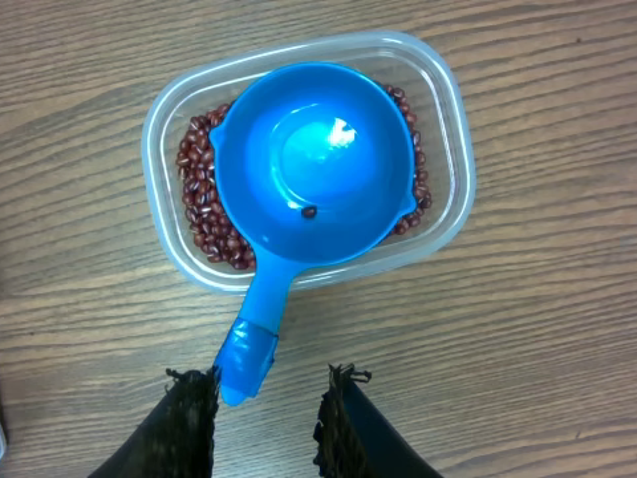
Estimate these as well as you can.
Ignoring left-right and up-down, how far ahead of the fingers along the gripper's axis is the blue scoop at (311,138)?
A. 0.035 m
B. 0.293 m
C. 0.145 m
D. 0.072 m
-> C. 0.145 m
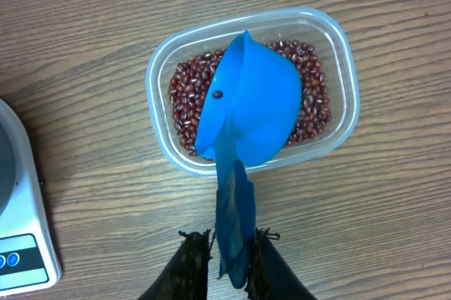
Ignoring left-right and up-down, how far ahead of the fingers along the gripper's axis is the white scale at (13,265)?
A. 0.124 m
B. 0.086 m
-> A. 0.124 m
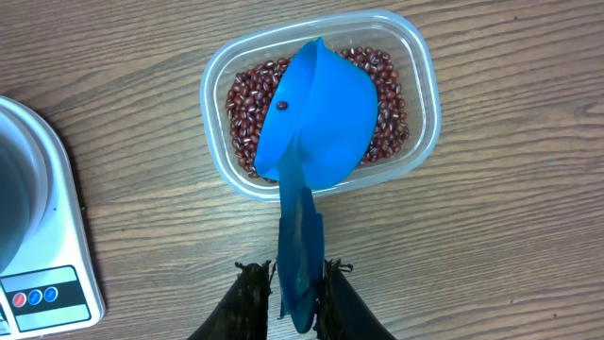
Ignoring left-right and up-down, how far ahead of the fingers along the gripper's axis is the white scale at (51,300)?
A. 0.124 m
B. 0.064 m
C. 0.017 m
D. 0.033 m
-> A. 0.124 m
